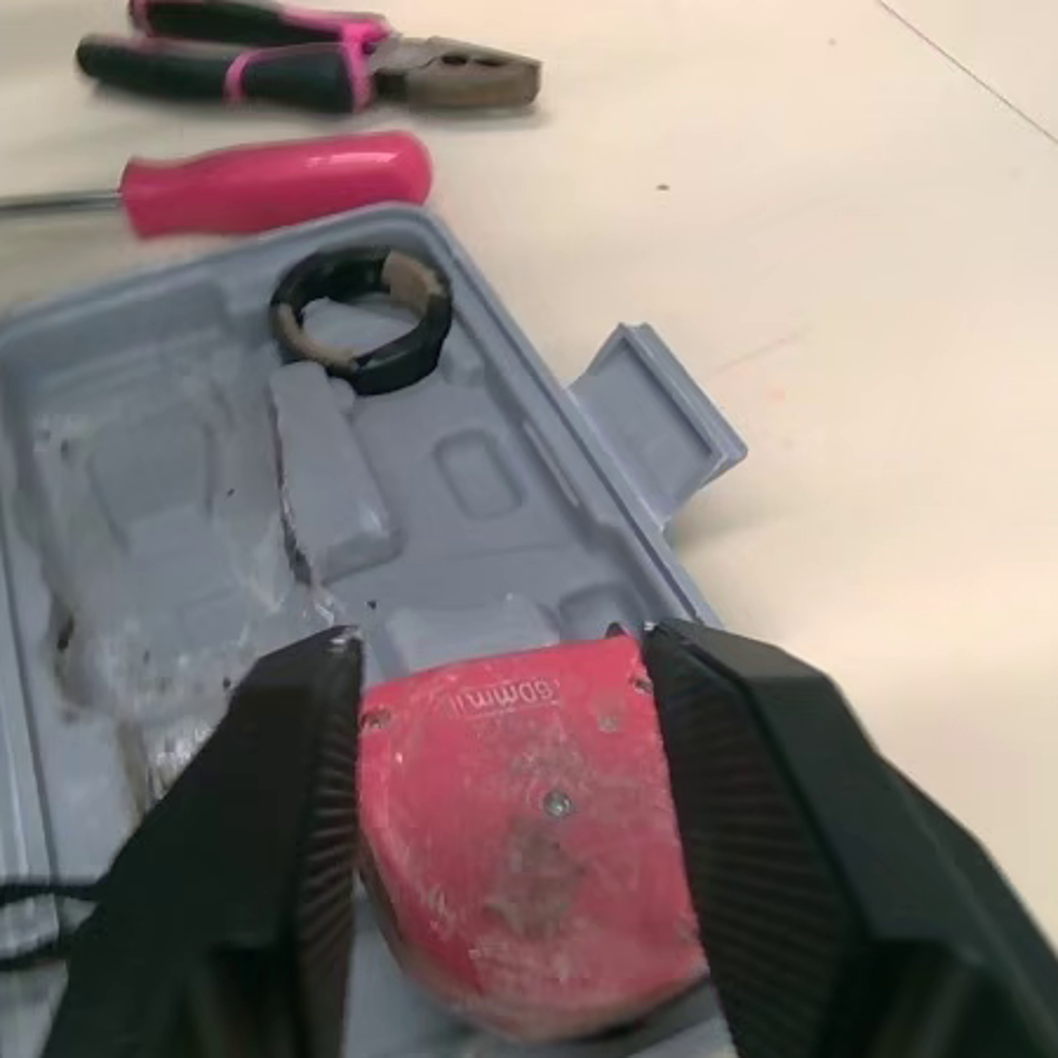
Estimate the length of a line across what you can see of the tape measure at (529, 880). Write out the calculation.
Actual size ≈ 6.0 cm
Edge pixels: (484, 658), (561, 1038)
Size in pixels = sqrt((561 - 484)^2 + (1038 - 658)^2) = 388 px
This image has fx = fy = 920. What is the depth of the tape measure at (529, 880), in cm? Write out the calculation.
Distance from the camera = focal length * actual size / size in pixels = 920 * 6.0 / 388 = 14.2 cm
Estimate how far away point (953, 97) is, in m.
0.291
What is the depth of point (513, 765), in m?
0.146
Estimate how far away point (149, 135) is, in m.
0.308
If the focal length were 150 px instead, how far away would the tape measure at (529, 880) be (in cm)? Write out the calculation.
Distance from the camera = focal length * actual size / size in pixels = 150 * 6.0 / 388 = 2.3 cm
